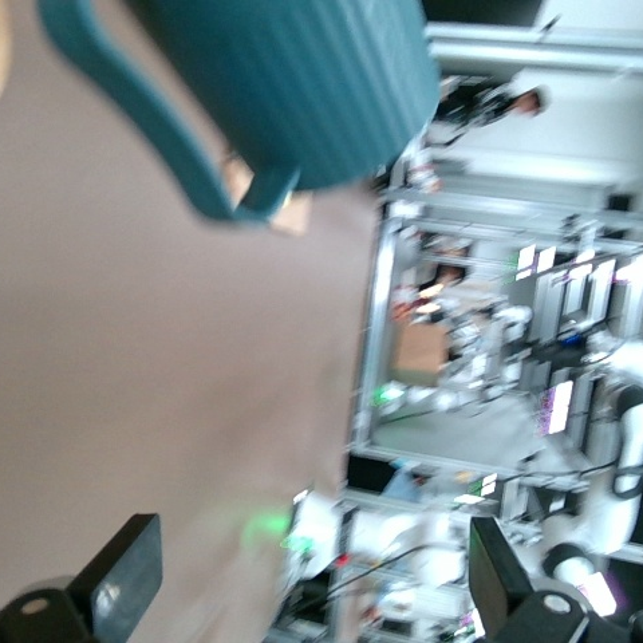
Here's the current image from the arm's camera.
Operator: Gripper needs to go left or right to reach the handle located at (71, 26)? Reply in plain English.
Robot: The handle located at (71, 26) is positioned to the gripper's left.
